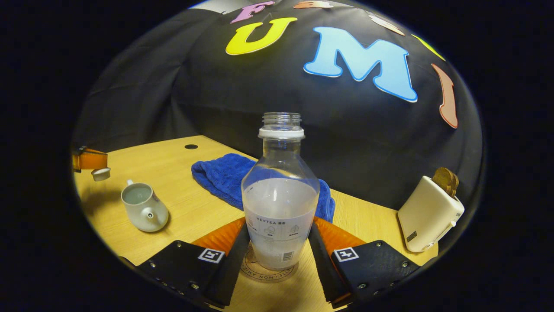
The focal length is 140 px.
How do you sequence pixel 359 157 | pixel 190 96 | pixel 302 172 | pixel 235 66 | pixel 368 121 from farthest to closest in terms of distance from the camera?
pixel 190 96
pixel 235 66
pixel 359 157
pixel 368 121
pixel 302 172

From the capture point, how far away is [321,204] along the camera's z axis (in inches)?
8.88

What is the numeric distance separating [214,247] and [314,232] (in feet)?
0.269

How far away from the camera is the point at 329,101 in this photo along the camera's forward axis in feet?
1.074

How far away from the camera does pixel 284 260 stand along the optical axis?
97 mm

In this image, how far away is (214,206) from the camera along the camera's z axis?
22.6cm

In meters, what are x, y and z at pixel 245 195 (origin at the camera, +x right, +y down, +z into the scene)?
(-0.022, 0.026, 0.086)

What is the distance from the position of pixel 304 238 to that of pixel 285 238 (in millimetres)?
25

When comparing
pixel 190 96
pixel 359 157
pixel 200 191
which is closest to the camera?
pixel 200 191

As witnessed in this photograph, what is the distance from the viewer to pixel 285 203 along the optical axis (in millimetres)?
76

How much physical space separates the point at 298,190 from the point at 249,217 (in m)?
0.040

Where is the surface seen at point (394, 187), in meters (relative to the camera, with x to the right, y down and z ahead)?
(0.351, 0.095, 0.301)

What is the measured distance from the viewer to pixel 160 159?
0.328 m

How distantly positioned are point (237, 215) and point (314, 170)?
0.276 m

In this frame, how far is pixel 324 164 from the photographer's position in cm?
39.2

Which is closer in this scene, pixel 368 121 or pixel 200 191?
pixel 200 191

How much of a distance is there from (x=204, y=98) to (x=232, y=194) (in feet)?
1.790

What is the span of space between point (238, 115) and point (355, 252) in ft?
1.755

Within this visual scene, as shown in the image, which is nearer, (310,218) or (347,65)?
(310,218)

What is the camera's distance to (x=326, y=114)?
0.344m

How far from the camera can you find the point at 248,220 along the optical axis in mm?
89

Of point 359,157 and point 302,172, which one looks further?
point 359,157

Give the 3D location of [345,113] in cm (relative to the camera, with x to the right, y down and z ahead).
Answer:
(17.7, -14.1, 31.9)
